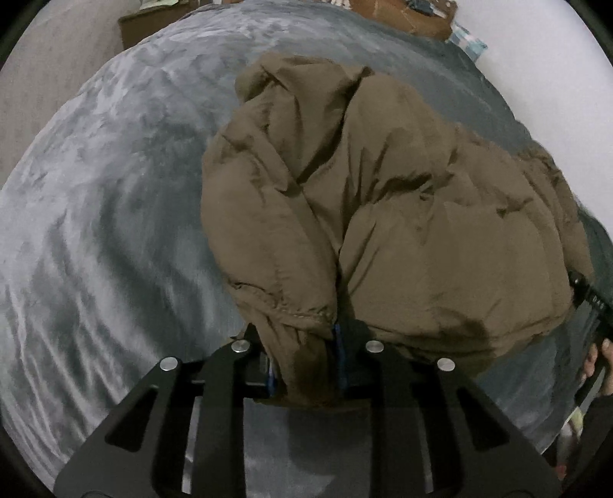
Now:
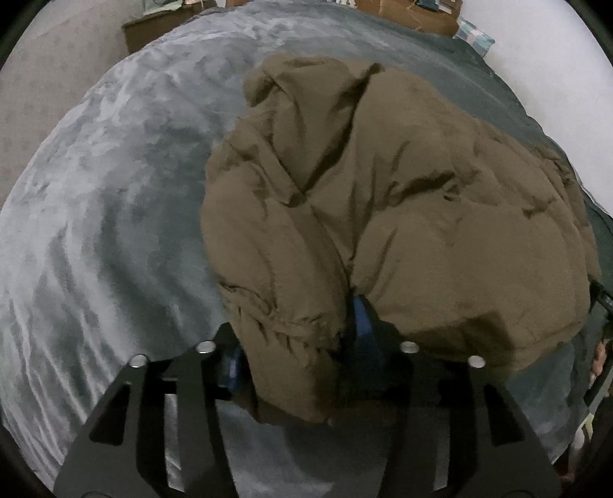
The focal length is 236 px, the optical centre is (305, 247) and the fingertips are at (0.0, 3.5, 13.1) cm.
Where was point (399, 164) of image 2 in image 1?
[382, 163]
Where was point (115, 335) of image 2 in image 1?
[112, 314]
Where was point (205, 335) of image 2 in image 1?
[197, 315]
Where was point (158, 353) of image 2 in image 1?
[154, 331]
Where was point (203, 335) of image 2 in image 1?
[195, 315]
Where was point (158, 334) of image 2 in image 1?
[152, 313]
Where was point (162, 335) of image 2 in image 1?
[156, 314]
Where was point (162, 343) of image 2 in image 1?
[157, 320]
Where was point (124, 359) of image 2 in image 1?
[120, 338]
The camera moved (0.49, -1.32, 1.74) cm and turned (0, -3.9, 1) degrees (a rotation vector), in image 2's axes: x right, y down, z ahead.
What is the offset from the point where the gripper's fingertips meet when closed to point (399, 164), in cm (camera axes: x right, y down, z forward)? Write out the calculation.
Same point in image 1: (382, 163)
Lens distortion: too large to triangulate
Depth by eye ≈ 11.9 cm
Right of the camera ≈ 5.3 cm
Down from the camera ≈ -4.6 cm
Offset = (right, down, depth) − fingertips = (5.3, -4.6, 11.9) − (0.0, 3.5, 13.1) = (5.3, -8.1, -1.2) cm
Between the fingers? no
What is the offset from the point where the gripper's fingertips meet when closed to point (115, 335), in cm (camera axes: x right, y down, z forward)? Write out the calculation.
Same point in image 1: (112, 314)
Lens distortion: too large to triangulate
Depth by eye ≈ 14.3 cm
Right of the camera ≈ -16.3 cm
Down from the camera ≈ 7.6 cm
Offset = (right, down, depth) − fingertips = (-16.3, 7.6, 14.3) − (0.0, 3.5, 13.1) = (-16.3, 4.1, 1.2) cm
Between the fingers? no
